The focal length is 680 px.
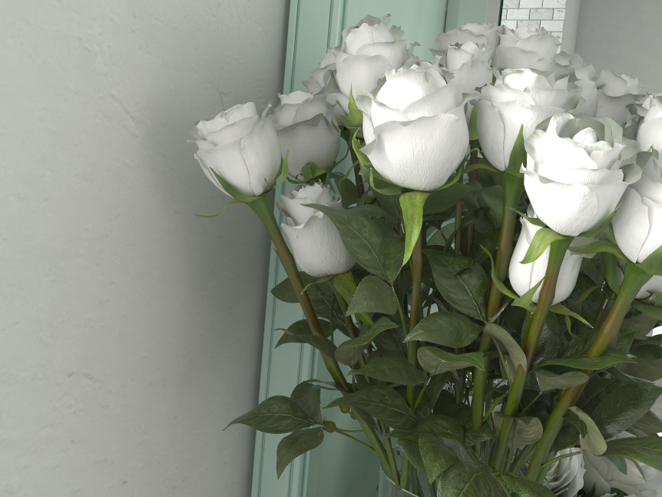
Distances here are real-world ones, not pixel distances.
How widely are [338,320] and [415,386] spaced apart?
3.5 inches

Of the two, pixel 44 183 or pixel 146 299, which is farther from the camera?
pixel 146 299

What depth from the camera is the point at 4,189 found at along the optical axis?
1.19 ft

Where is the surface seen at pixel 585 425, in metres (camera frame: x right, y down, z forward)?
(0.15, 0.11, 0.42)

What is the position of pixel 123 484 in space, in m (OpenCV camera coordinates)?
(-0.15, 0.17, 0.50)

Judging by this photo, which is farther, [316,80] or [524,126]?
[316,80]

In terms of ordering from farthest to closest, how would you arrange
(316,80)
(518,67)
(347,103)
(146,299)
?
(316,80)
(146,299)
(518,67)
(347,103)

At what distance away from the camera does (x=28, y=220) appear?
381mm

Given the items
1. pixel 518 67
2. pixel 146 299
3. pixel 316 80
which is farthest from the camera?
pixel 316 80

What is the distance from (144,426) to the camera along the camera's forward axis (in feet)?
1.70

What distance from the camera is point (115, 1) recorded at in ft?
1.39

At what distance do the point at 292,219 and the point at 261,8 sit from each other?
0.24 m

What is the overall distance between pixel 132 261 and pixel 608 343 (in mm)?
312

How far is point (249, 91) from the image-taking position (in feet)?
1.97

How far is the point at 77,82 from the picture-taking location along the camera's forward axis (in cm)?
40

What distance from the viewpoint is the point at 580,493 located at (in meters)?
0.75

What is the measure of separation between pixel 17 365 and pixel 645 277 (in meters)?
0.35

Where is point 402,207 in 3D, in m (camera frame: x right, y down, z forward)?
(0.04, -0.02, 0.37)

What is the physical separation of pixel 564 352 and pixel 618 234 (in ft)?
0.36

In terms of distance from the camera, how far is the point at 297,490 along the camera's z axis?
2.23 ft

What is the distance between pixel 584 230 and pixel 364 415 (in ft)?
0.71

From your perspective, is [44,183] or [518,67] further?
[518,67]

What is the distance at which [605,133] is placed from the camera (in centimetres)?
33
